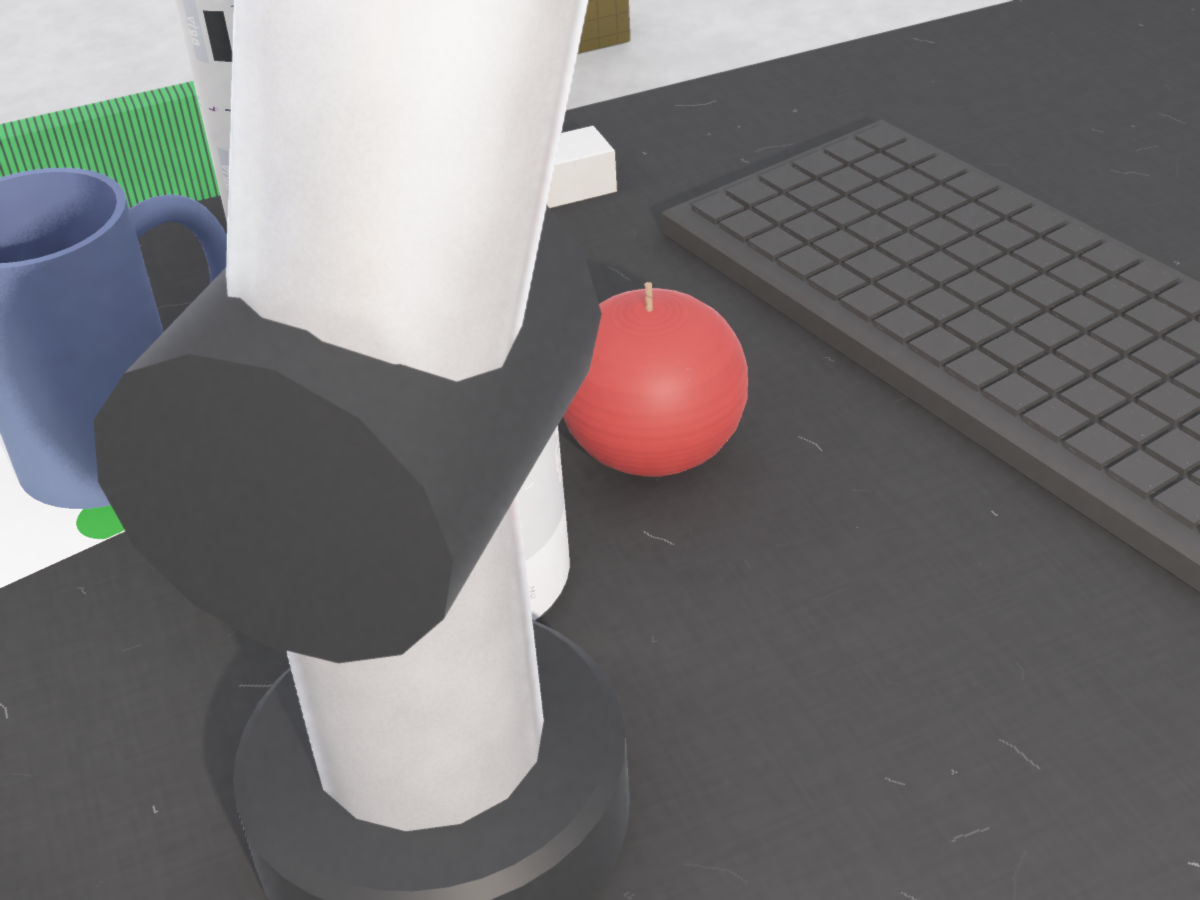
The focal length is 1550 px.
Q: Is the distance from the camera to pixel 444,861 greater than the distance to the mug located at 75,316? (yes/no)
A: No
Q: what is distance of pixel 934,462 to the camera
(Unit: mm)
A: 555
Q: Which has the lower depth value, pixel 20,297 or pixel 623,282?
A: pixel 20,297
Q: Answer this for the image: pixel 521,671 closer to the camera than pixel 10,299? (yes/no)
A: Yes
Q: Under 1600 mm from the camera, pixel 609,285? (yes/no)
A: Yes
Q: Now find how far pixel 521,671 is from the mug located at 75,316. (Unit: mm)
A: 220
